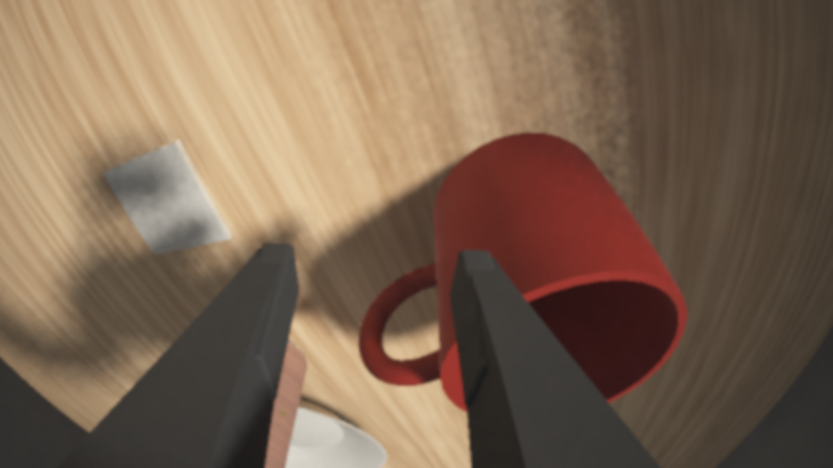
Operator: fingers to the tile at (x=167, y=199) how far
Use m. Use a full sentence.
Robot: The gap between the jaw tips and the tile at (x=167, y=199) is about 0.135 metres.
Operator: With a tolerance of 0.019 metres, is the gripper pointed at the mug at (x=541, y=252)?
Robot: Nope
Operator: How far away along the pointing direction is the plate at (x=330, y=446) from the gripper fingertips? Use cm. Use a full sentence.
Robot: The approach depth from the fingertips to the plate at (x=330, y=446) is about 7.7 centimetres.
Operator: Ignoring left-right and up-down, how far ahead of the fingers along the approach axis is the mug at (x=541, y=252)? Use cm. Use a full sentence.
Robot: The axial distance from the jaws to the mug at (x=541, y=252) is 0.7 centimetres.
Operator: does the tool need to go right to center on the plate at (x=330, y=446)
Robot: Nope
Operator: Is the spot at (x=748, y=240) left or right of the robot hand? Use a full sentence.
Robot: Relative to the gripper, the spot at (x=748, y=240) is on the right.
